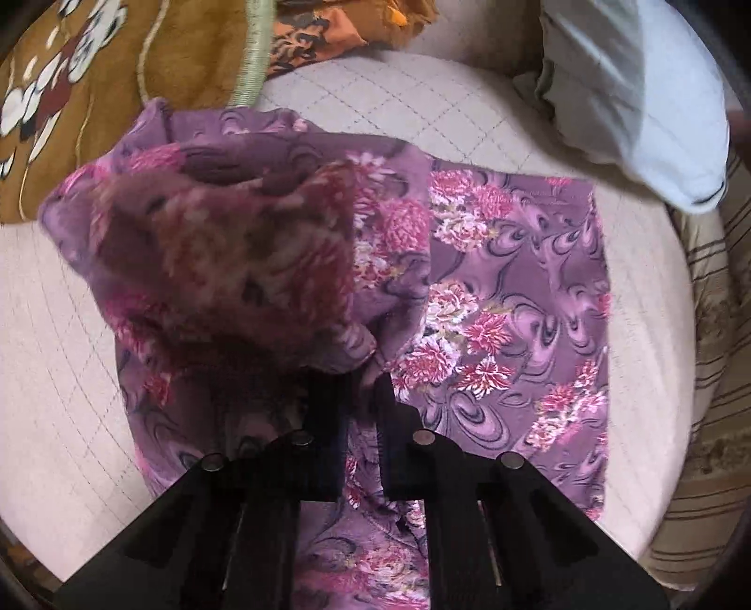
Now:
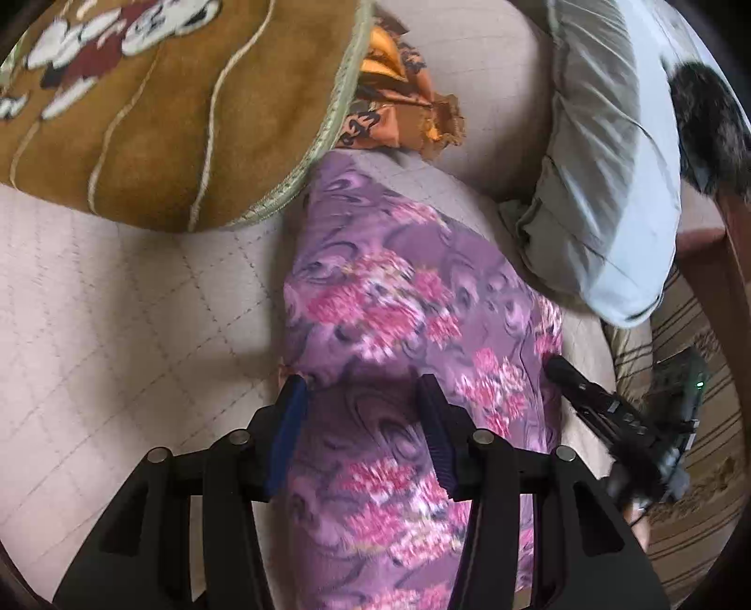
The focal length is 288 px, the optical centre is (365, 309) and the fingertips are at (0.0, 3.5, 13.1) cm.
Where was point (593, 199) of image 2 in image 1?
[606, 44]
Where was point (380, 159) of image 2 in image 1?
[357, 63]
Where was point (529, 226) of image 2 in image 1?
[549, 94]
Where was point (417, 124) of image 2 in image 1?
[374, 15]
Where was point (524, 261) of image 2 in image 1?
[555, 135]
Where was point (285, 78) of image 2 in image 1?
[198, 30]
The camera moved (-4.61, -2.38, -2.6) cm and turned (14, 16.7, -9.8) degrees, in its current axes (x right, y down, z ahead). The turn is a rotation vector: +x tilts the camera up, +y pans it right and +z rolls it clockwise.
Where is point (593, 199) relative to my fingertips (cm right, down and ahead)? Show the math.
In image 1: (606, 44)
Lens distortion: too large to triangulate
Depth by eye ≈ 16.9 cm
Right of the camera ≈ 18.9 cm
Down from the camera ≈ -9.1 cm
Offset = (right, down, depth) - fingertips = (18.9, -9.1, 16.9) - (0.0, 3.5, 13.1) = (18.9, -12.6, 3.8) cm
Between the fingers? no
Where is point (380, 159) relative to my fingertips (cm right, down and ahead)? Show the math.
In image 1: (357, 63)
Lens distortion: too large to triangulate
Depth by eye ≈ 23.3 cm
Right of the camera ≈ 1.3 cm
Down from the camera ≈ -13.5 cm
Offset = (right, down, depth) - fingertips = (1.3, -13.5, 23.3) - (0.0, 3.5, 13.1) = (1.3, -17.0, 10.2) cm
Between the fingers? no
